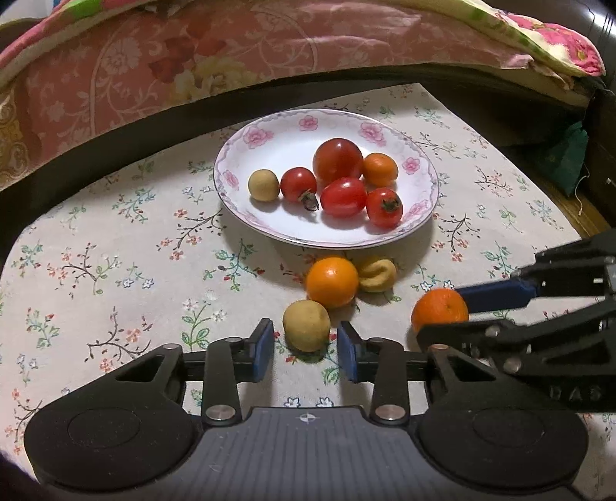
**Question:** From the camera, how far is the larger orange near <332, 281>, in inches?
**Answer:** The camera is 6.5 in from the larger orange near <332, 281>.

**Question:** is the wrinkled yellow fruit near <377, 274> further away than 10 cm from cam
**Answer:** yes

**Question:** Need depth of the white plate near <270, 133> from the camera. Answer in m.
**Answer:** Estimated at 0.263 m.

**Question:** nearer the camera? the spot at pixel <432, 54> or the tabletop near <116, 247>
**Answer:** The tabletop near <116, 247> is closest.

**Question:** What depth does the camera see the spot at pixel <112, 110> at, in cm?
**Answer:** Approximately 21.0 cm.

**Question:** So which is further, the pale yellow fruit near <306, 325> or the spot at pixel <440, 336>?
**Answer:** The pale yellow fruit near <306, 325> is deeper.

